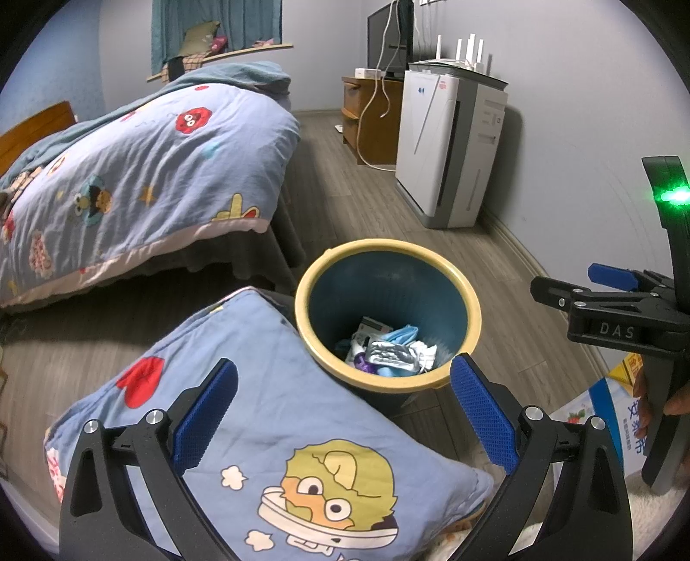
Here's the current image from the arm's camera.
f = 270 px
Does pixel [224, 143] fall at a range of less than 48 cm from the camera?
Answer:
Yes.
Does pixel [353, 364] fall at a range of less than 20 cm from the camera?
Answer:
No.
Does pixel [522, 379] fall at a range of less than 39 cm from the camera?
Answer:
No.
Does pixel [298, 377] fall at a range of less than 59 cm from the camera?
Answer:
Yes.
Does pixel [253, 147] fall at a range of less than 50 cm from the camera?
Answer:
Yes.
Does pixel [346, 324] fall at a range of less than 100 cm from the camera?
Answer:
Yes.
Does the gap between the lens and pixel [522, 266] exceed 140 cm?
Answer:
No.
